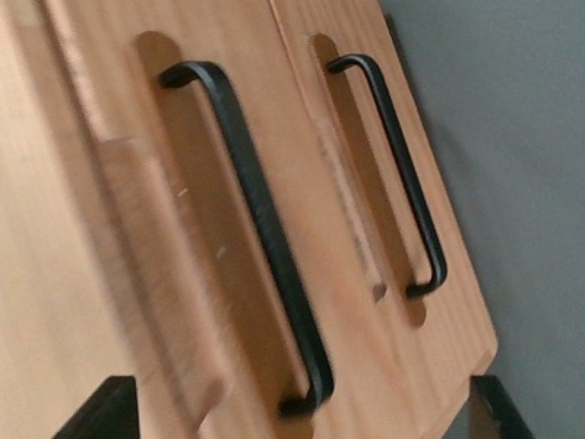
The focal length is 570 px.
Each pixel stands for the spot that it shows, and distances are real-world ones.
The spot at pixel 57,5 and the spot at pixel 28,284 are 0.12 meters apart.
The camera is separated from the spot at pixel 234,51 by 0.30 meters.
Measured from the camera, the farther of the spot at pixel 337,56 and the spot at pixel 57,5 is the spot at pixel 337,56.
